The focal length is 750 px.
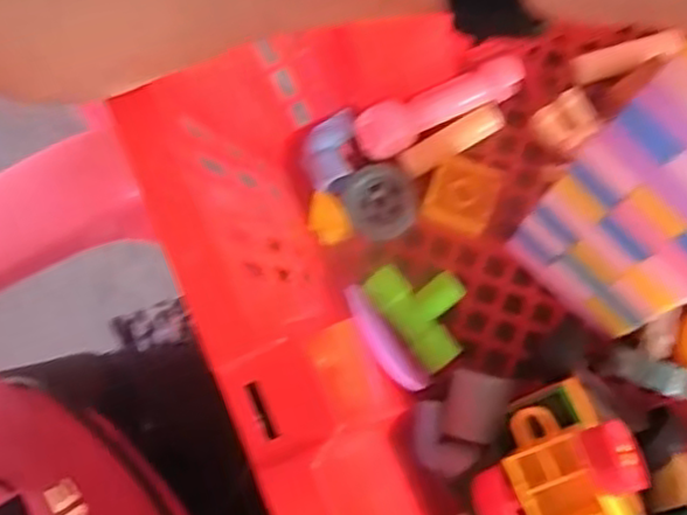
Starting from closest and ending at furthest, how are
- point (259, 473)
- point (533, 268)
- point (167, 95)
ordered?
point (259, 473), point (167, 95), point (533, 268)

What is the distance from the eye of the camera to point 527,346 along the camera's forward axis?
1.249 feet

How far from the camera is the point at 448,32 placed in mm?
384

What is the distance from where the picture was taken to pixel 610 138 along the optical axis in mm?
267

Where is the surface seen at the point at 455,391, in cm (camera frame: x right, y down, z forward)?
(5.4, 6.3, 36.2)

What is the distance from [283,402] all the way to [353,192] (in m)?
0.171

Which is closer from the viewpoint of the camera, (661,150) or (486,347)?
(661,150)

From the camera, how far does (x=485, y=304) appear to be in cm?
38.3

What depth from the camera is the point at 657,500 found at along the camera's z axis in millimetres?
354

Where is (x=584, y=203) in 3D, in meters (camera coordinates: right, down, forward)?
(0.101, -0.023, 0.308)

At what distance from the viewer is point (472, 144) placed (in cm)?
39.3

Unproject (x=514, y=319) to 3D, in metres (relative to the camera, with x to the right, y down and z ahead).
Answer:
(0.088, 0.031, 0.383)

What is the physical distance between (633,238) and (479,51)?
151mm

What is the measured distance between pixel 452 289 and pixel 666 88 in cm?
16.9

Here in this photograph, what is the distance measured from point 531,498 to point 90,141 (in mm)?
266

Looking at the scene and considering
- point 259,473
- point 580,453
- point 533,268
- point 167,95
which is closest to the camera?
point 259,473

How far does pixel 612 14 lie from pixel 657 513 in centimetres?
26.7

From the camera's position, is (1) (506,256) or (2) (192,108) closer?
(2) (192,108)

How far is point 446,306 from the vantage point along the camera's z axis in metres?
0.375

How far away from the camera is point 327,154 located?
1.285 ft

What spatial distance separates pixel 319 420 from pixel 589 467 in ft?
0.432

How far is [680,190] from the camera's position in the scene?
257 mm
